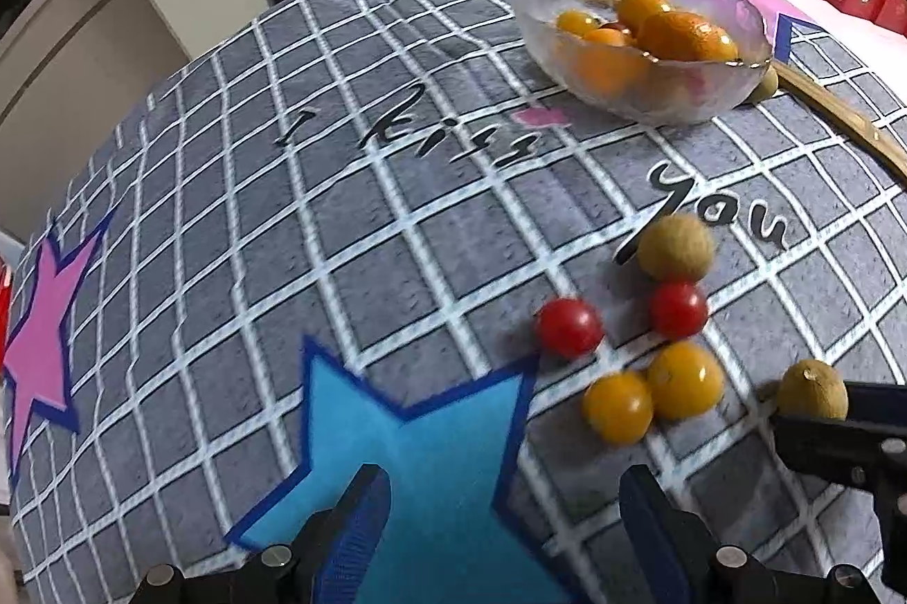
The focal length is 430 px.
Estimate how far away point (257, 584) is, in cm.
6.3
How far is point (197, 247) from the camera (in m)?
0.171
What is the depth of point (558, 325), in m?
0.129
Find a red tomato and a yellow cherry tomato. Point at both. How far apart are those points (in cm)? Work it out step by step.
Red tomato: at (570, 329), depth ~ 12.9 cm
Yellow cherry tomato: at (617, 405), depth ~ 11.9 cm
Gap across the image ~ 2.5 cm
Depth gap = 12.9 - 11.9 = 1.0 cm
Straight-line distance = sqrt(gap across the image**2 + depth gap**2) = sqrt(2.5**2 + 1.0**2) = 2.7 cm
